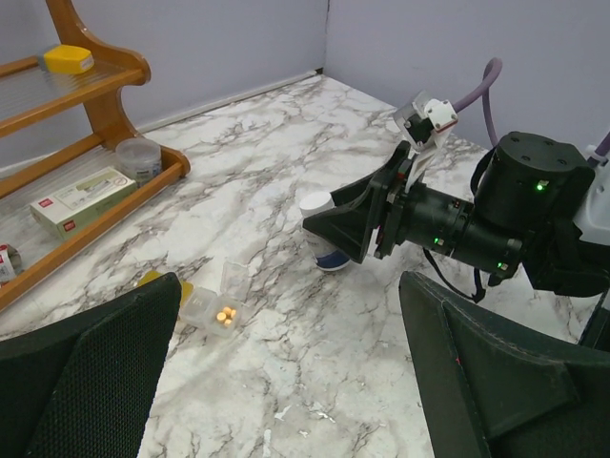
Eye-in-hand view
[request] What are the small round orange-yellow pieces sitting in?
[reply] A small clear plastic case
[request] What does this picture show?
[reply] It shows a black robot arm gripping a white container on a marble-patterned surface, with a wooden shelf rack nearby.
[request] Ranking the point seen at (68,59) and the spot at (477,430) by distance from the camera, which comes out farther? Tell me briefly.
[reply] Probably the point seen at (68,59).
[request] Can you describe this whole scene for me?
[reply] A black robot arm reaches in from the right and holds a white container over a white marble-patterned surface with grey veins. On the left is a wooden rack with clear shelves holding a few small items, and a small open clear case with some round orange-yellow pieces sits on the surface. Two dark gripper fingers show at the bottom corners, and plain pale walls stand behind.
